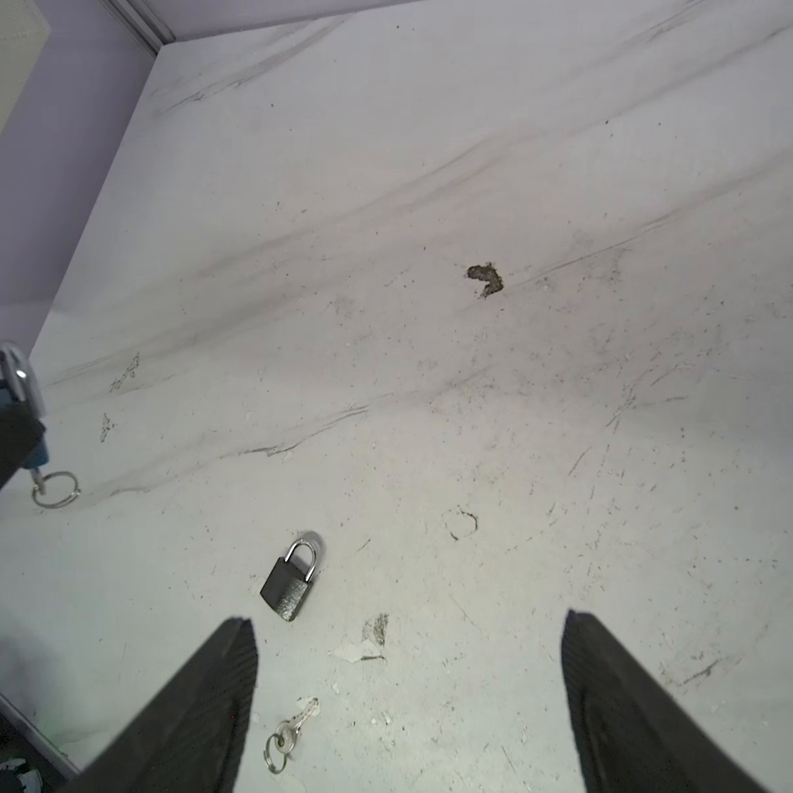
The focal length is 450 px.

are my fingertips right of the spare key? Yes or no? yes
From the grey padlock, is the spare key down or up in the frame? down
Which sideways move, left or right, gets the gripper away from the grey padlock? right
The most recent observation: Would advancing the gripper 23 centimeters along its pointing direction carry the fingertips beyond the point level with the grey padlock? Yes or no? yes
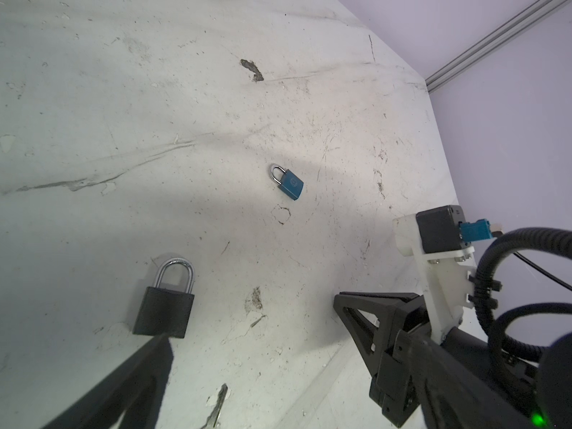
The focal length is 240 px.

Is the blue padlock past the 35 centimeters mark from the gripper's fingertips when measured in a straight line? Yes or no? no
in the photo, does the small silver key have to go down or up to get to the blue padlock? up
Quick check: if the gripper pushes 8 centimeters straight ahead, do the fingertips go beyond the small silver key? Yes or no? yes
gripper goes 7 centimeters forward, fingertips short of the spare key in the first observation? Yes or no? yes
